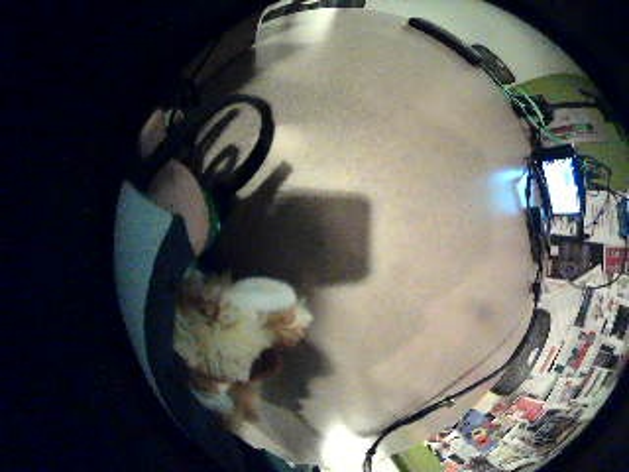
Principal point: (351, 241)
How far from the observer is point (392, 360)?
6.5 centimetres

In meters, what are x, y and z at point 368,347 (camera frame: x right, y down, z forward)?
(0.008, 0.050, 0.061)

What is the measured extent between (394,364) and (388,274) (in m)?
0.056

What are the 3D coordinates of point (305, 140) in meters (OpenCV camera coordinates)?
(-0.019, -0.042, 0.053)

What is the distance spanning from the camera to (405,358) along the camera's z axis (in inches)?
2.64

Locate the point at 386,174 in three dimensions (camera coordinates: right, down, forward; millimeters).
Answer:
(15, -29, 60)

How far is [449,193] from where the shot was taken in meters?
0.070

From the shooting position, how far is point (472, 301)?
3.13 inches

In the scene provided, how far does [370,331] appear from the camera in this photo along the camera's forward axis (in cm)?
6.1

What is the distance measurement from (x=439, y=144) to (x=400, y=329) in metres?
0.104

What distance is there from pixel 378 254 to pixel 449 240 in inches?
1.68

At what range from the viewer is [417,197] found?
2.55 inches

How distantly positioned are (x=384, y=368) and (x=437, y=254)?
6.8 cm

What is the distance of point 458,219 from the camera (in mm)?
72

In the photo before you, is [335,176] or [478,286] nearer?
[335,176]

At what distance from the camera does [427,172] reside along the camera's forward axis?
66 mm

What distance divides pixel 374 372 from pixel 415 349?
2.7 cm

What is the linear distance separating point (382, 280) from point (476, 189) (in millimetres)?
90

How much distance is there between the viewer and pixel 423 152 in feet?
0.215
